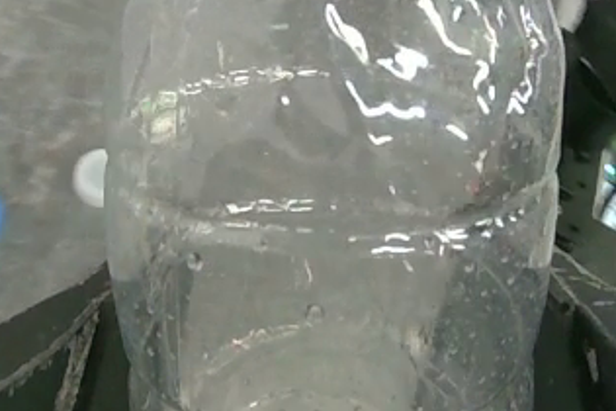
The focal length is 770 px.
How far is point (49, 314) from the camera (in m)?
0.10
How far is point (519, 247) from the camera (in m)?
0.09
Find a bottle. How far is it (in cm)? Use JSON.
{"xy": [335, 94], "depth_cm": 7.7}
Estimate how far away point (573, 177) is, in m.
0.56
